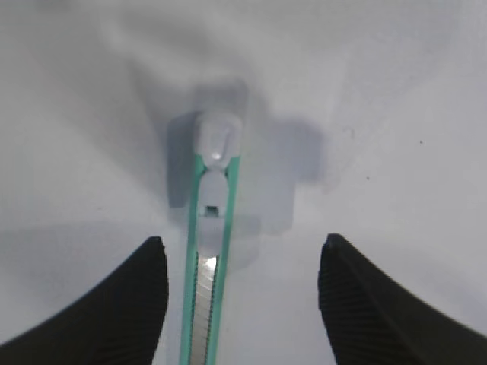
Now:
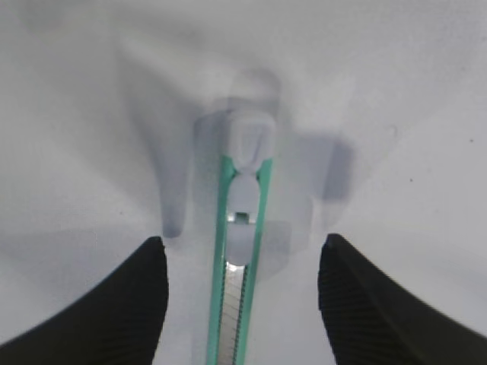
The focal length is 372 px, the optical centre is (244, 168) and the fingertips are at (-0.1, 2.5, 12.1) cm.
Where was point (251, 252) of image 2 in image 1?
[221, 243]
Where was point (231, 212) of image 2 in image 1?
[201, 206]
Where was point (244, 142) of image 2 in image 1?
[213, 141]
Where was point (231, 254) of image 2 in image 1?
[203, 246]
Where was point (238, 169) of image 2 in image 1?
[208, 166]
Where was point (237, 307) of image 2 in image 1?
[208, 298]
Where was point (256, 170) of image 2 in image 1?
[225, 167]
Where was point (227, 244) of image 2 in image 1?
[199, 236]
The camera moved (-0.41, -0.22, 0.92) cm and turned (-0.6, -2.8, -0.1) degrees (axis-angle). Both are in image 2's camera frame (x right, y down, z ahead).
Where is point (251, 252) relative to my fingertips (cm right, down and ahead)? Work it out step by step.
Match in image 1: (221, 243)
Lens distortion: small
With the camera's turn undone = (221, 243) rotated by (0.6, 2.8, 0.1) degrees = (239, 239)
Shift in y = 239 − 252 = -13 px
Pixels from centre = 239 − 168 = 71 px
Depth = (focal length × move down − pixels from centre × move ahead) / shift = (372 × (-0.22) − 71 × 0.92) / (-13) = (-81.84 − 65.32) / (-13) = -147.16 / (-13) = 11.3 cm
Right of the camera = (x − centre x) × depth / focal length = (251 − 244) × 11.3 / 372 = 0.2 cm
Down from the camera = (y − centre y) × depth / focal length = (252 − 168) × 11.3 / 372 = 2.6 cm
From the fingertips = (right, down, depth) − fingertips = (0.2, 2.6, 11.3) − (-0.1, 2.5, 12.1) = (0.3, 0.1, -0.8) cm
Would the fingertips close on that exact spot? yes
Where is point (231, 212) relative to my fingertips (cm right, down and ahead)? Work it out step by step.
Match in image 1: (201, 206)
Lens distortion: small
With the camera's turn undone = (201, 206) rotated by (0.6, 2.8, 0.1) degrees = (219, 202)
Shift in x = 219 − 231 = -12 px
Pixels from centre = 219 − 244 = -25 px
Depth = (focal length × move right − pixels from centre × move ahead) / shift = (372 × (-0.41) − (-25) × 0.92) / (-12) = (-152.52 − (-23)) / (-12) = -129.52 / (-12) = 10.8 cm
Right of the camera = (x − centre x) × depth / focal length = (231 − 244) × 10.8 / 372 = -0.4 cm
Down from the camera = (y − centre y) × depth / focal length = (212 − 168) × 10.8 / 372 = 1.3 cm
From the fingertips = (right, down, depth) − fingertips = (-0.4, 1.3, 10.8) − (-0.1, 2.5, 12.1) = (-0.3, -1.2, -1.3) cm
Would the fingertips close on that exact spot? maybe
